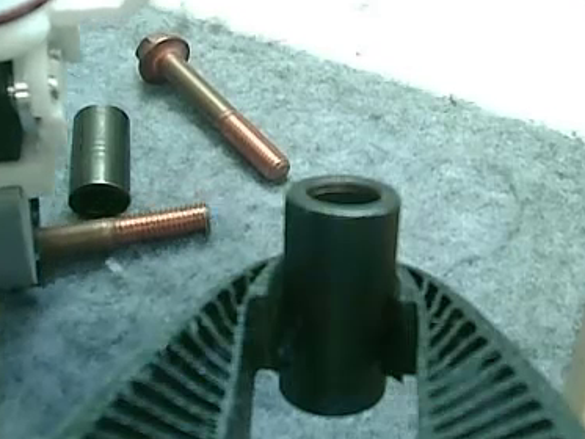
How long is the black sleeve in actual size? 1.6 inches
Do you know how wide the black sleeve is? 0.8 inches
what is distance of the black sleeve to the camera 4.4 inches
